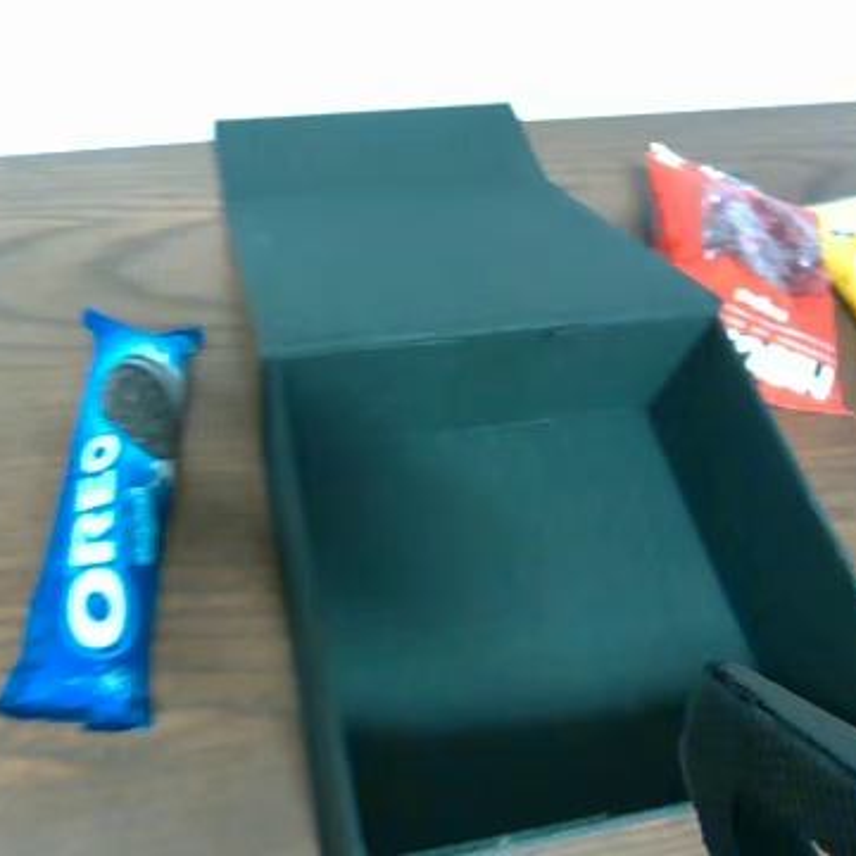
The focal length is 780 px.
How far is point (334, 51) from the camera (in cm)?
47.9
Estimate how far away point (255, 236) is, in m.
0.405
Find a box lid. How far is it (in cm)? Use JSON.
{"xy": [407, 234], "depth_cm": 39.9}
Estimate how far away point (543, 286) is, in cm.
34.3
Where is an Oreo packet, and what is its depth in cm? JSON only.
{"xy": [79, 678], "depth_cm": 27.8}
